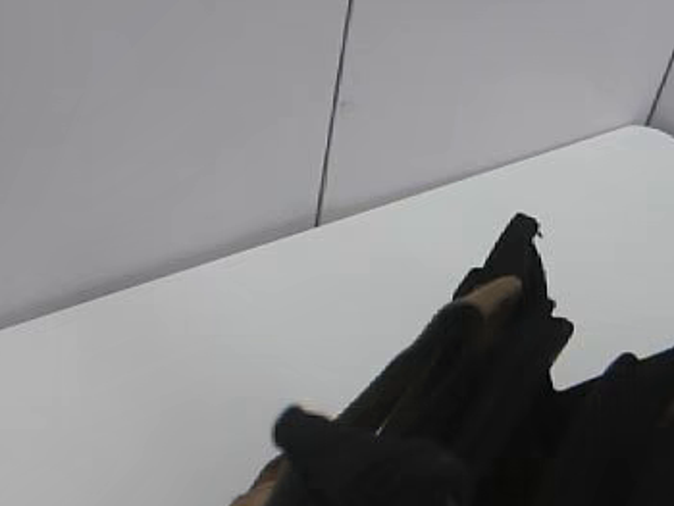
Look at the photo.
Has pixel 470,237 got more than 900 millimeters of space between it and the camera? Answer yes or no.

no

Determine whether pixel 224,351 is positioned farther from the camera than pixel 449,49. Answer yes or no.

no

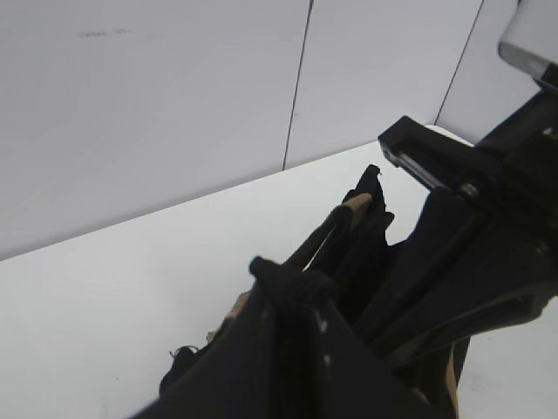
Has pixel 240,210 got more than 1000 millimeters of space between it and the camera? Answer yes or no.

no

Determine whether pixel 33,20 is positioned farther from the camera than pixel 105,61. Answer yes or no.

no

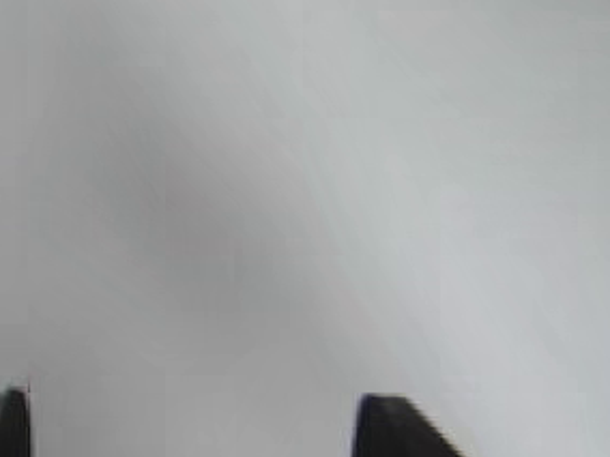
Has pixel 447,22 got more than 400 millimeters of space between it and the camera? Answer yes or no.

no

